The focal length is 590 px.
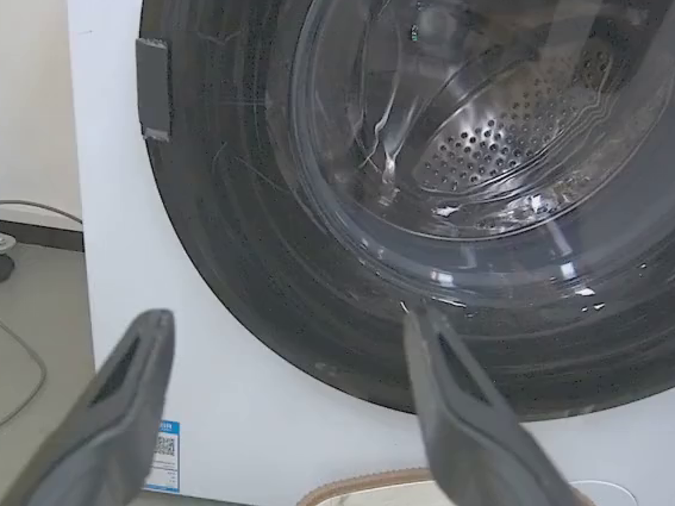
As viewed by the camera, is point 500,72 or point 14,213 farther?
point 14,213

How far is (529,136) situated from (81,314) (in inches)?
29.01

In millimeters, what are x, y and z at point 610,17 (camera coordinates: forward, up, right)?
(419, 162, 186)

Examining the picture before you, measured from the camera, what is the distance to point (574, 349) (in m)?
0.46

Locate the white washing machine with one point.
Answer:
[108,329]

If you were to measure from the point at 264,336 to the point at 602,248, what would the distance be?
0.916 ft

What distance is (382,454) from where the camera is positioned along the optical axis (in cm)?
56.2

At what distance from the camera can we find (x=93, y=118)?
0.41 m

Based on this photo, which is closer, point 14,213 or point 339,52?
point 339,52

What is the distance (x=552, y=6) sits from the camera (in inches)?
16.54

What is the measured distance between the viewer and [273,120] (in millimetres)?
417

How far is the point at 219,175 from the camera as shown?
1.333ft

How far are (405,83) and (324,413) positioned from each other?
29.8 centimetres

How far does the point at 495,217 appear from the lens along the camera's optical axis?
1.620ft

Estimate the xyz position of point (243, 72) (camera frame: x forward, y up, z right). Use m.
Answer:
(0.387, 0.118, -0.063)

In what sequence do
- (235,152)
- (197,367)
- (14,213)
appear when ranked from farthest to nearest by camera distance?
(14,213) → (197,367) → (235,152)

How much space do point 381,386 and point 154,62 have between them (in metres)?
0.30

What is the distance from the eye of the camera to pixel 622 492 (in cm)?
57.4
